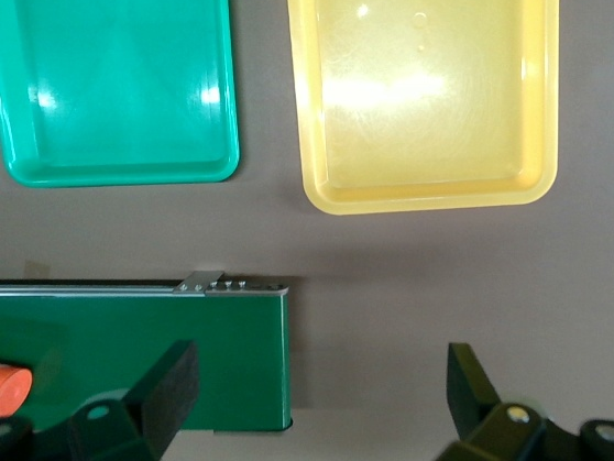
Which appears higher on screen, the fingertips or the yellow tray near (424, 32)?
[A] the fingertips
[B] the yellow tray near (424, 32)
B

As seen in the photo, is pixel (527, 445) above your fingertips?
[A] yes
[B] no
B

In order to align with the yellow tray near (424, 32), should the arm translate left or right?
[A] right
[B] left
A

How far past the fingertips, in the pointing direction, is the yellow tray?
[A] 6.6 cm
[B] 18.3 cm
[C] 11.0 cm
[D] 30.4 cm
D

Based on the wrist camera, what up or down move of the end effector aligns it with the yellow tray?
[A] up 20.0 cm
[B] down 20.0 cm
A

